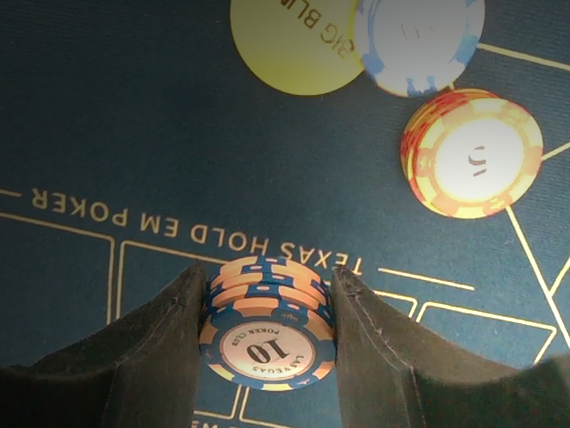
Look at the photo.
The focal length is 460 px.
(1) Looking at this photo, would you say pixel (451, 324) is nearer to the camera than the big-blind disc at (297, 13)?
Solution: No.
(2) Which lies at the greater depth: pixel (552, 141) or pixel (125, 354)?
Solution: pixel (552, 141)
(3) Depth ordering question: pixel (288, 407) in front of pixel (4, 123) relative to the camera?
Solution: No.
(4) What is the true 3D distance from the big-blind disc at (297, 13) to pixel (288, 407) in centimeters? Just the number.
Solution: 17.3
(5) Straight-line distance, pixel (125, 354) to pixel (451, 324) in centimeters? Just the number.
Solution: 15.5
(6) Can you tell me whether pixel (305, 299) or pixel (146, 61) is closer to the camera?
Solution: pixel (305, 299)
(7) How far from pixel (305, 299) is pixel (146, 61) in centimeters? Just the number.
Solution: 9.3
